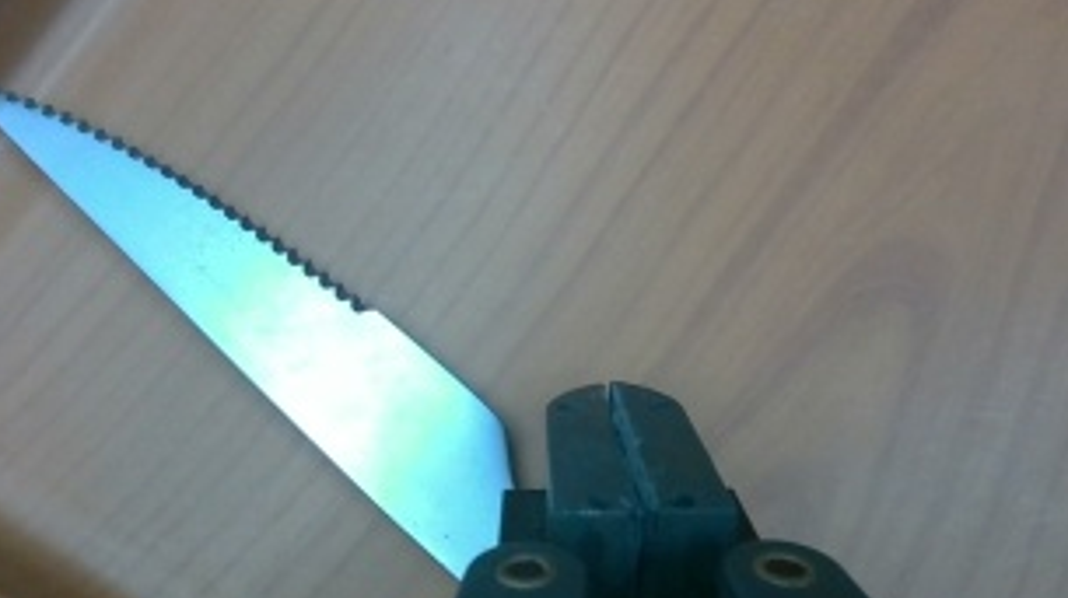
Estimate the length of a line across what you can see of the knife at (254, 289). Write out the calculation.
Actual size: about 1.8 cm
Edge pixels: (208, 338), (292, 250)
Size in pixels = sqrt((292 - 208)^2 + (338 - 250)^2) = 122 px
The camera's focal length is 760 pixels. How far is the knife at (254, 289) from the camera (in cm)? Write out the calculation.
Depth = focal length * actual size / size in pixels = 760 * 1.8 / 122 = 11.2 cm
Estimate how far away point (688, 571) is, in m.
0.075
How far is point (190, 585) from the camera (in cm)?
10.8
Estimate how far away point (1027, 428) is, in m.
0.113
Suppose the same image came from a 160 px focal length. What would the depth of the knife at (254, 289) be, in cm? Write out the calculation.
Depth = focal length * actual size / size in pixels = 160 * 1.8 / 122 = 2.4 cm
